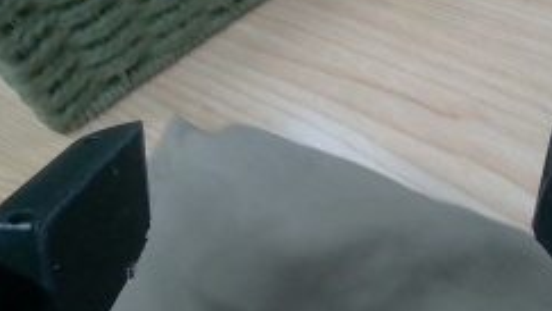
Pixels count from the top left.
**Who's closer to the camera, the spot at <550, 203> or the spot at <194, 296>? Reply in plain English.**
Going with the spot at <550, 203>.

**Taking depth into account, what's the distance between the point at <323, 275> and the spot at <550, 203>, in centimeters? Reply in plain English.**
The distance is about 5.6 cm.

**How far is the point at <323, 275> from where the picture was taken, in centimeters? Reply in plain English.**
It's about 12.4 cm away.

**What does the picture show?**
A smooth grey-brown piece of what looks like fabric lies on a light wood-grain surface between two black gripper fingers, with a green woven object at the upper left.

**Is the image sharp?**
No, it's rather soft and blurry.

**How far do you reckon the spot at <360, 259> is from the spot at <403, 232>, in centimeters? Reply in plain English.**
Somewhere around 1.3 cm.

